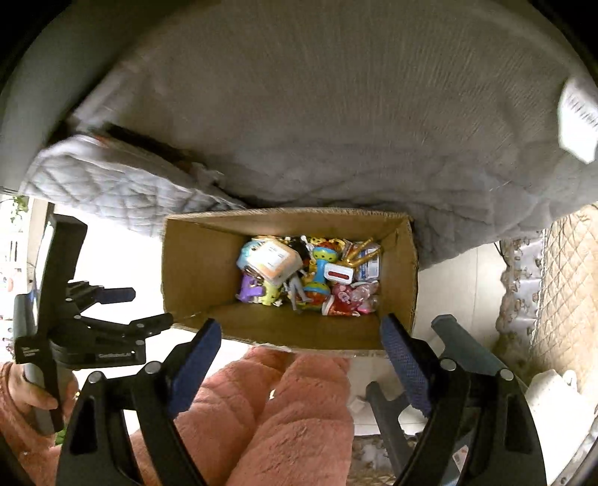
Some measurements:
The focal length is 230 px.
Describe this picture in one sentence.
A cardboard box of small colorful toys and other items sits in front of a person in fuzzy pink pants, with black gripper parts around the edges and grey quilted fabric behind the box.
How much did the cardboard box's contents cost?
I can't tell what they cost from a photo.
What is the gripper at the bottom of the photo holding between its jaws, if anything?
Nothing
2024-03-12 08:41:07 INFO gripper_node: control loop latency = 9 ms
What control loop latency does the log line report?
The log line reports a control loop latency of 9 ms.
From the camera's point of view, which is nearer: the surface at x=239, y=373 or the surface at x=301, y=112? Answer in JSON.
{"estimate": "surface at x=301, y=112"}
Given the surface at x=413, y=156 and the surface at x=480, y=263, return the one farther from the camera. Answer in JSON.
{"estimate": "surface at x=480, y=263"}
I'd like to know which is nearer the camera: the surface at x=207, y=176 or the point at x=338, y=275. Answer in JSON.
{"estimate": "surface at x=207, y=176"}
